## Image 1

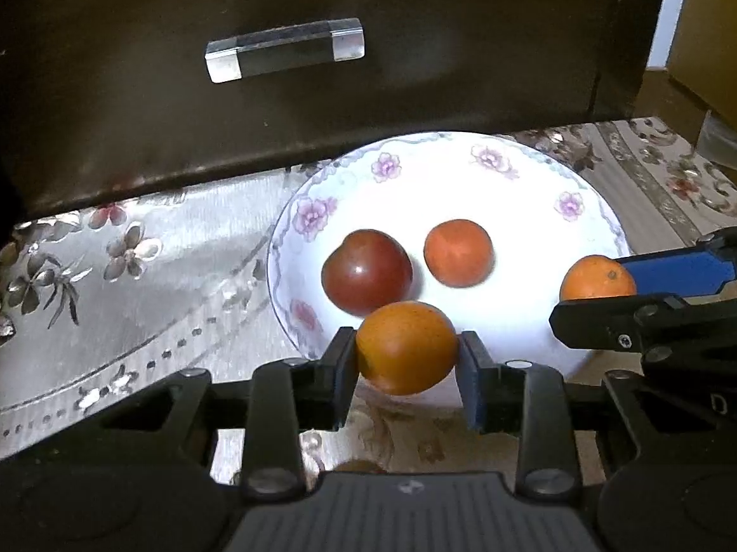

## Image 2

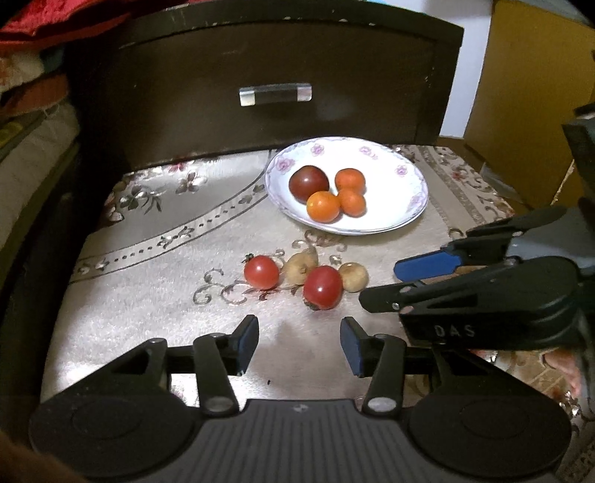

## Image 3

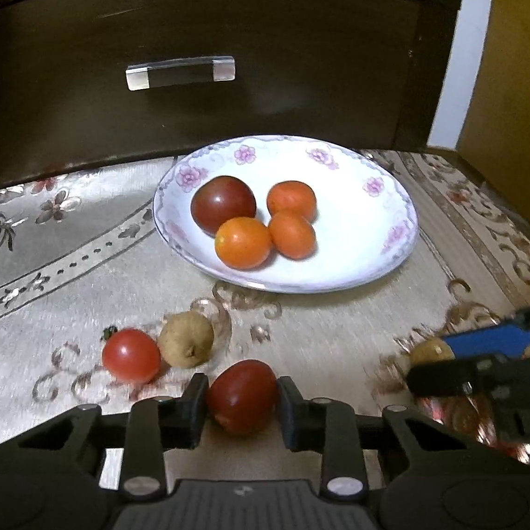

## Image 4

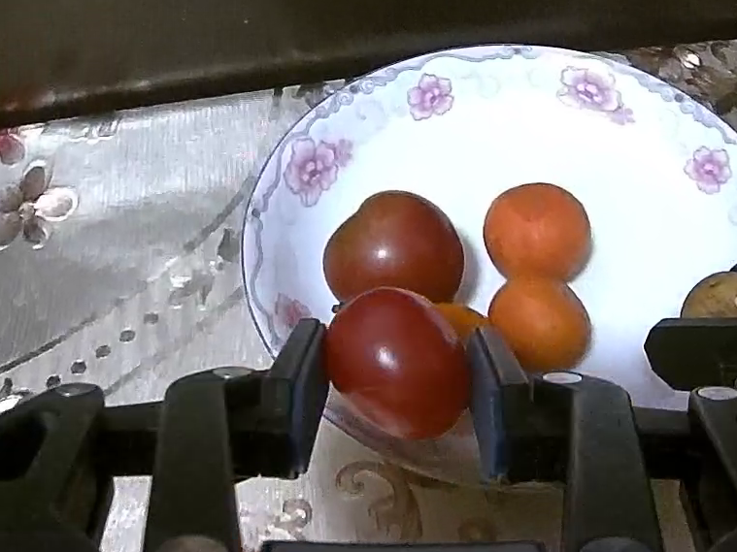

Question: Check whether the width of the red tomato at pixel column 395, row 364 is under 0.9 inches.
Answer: No.

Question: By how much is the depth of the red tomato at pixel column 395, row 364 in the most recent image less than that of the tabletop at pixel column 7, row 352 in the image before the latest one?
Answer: 1.5 inches.

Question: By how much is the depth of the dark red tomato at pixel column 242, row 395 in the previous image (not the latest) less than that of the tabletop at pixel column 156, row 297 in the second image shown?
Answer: 3.6 inches.

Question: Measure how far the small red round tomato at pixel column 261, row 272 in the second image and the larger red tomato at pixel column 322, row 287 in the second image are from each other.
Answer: 2.0 inches.

